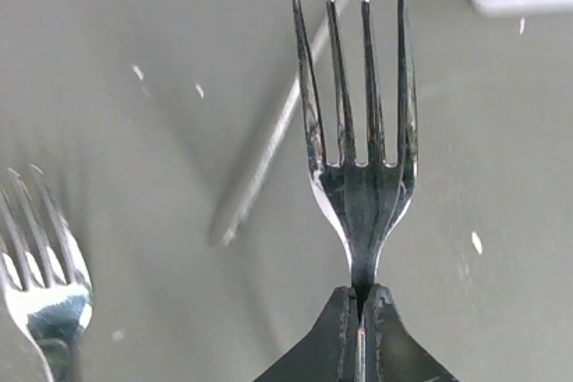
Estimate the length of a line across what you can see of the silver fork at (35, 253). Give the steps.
Real span ~ 7.0 cm
Opposite edges: (8, 173), (73, 366)
Span in the image = sqrt((73 - 8)**2 + (366 - 173)**2) = 204 px
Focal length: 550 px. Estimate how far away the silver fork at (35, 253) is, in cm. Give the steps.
Distance from the camera = focal length * real span / span in the image = 550 * 7.0 / 204 = 18.9 cm
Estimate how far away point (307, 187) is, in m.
0.21
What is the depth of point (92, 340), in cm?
19.2
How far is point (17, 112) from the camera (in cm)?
17.9
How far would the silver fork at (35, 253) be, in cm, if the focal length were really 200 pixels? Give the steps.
Distance from the camera = focal length * real span / span in the image = 200 * 7.0 / 204 = 6.9 cm
